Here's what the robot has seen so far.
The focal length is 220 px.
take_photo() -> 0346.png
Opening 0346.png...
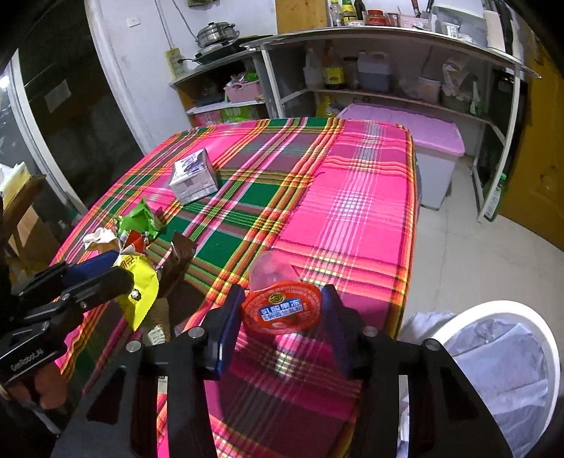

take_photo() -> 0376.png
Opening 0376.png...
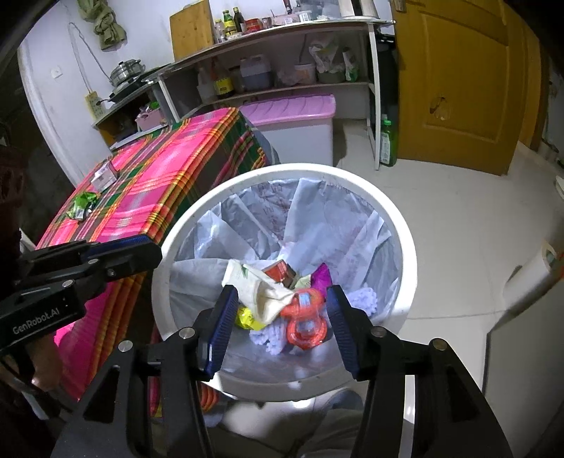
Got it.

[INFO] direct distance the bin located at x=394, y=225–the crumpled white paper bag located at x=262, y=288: 14.1 centimeters.
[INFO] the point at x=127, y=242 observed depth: 12.4 centimeters.
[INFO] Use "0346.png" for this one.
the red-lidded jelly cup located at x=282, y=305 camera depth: 11.0 centimeters.
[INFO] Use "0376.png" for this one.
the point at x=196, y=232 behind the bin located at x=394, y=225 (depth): 7.2 centimeters.
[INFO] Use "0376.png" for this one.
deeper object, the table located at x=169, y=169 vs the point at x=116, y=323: The table located at x=169, y=169.
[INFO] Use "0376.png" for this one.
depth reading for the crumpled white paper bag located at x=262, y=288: 21.7 centimeters.
